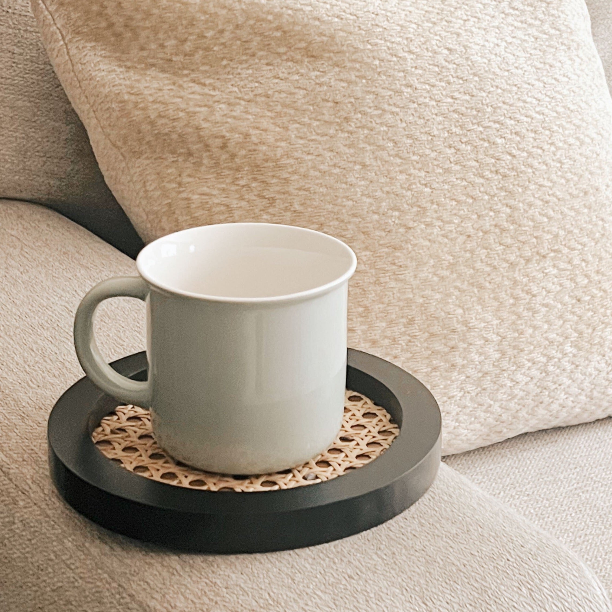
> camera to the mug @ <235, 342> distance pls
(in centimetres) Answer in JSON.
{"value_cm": 48.2}
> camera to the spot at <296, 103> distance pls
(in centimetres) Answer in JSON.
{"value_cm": 67.2}
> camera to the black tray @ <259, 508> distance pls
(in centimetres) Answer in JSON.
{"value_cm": 48.0}
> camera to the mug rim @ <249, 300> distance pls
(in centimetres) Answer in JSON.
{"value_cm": 47.3}
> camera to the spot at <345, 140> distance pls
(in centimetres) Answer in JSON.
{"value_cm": 66.5}
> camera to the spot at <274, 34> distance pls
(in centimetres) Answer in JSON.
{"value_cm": 67.7}
